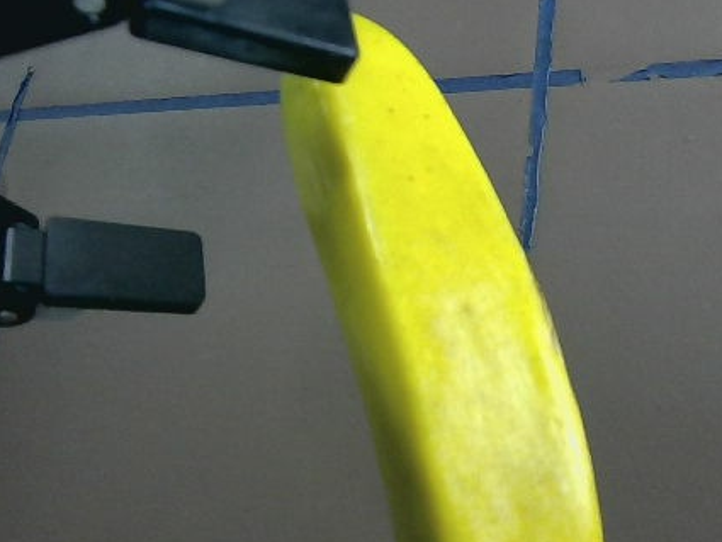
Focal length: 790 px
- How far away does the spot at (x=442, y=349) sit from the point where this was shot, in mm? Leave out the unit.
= 131
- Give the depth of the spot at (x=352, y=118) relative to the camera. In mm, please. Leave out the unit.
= 150
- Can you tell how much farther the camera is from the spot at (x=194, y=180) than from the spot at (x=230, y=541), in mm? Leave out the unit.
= 88
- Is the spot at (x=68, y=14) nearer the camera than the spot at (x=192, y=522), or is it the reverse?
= spot at (x=68, y=14)
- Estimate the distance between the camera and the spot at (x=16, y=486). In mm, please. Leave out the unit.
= 498
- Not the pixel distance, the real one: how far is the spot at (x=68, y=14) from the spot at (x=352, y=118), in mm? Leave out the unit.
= 51
